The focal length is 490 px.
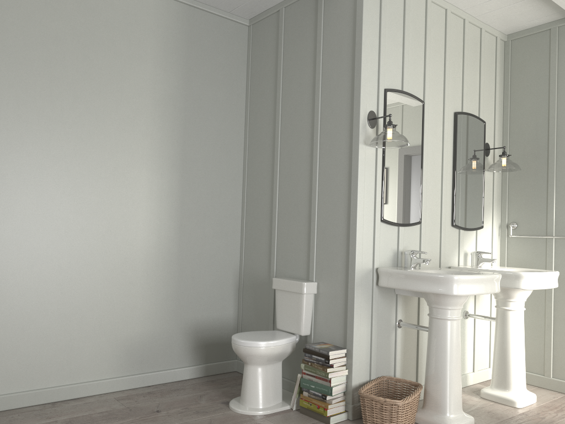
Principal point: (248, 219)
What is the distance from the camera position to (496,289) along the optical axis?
2.82 m

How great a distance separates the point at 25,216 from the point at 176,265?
1.07 metres

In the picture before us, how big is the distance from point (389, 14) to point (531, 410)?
2.71 meters

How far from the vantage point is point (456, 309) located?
2.82 m

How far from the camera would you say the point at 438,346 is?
2830 millimetres

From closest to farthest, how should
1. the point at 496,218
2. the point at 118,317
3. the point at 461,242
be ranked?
the point at 118,317 → the point at 461,242 → the point at 496,218

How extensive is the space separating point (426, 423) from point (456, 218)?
4.83 ft

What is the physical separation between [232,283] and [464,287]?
5.74 feet

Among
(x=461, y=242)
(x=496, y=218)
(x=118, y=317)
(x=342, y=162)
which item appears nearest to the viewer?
(x=342, y=162)

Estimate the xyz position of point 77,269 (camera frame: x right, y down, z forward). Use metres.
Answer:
(-1.08, 0.32, 3.09)

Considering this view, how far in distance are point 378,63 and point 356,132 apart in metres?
0.49

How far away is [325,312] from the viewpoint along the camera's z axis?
3.09m

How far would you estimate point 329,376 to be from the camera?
110 inches

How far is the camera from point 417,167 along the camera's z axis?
3257 mm

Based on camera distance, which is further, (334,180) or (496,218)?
(496,218)

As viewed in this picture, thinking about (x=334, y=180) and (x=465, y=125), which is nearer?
(x=334, y=180)

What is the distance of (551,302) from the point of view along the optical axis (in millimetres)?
3645

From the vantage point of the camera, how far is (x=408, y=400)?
2.65m

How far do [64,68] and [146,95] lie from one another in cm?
56

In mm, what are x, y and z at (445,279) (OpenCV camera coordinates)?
(1060, 322, 2622)

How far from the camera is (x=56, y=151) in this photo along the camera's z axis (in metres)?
3.01

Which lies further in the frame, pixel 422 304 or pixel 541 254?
pixel 541 254

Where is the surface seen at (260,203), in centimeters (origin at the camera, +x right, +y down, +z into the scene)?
(9, -12, 368)
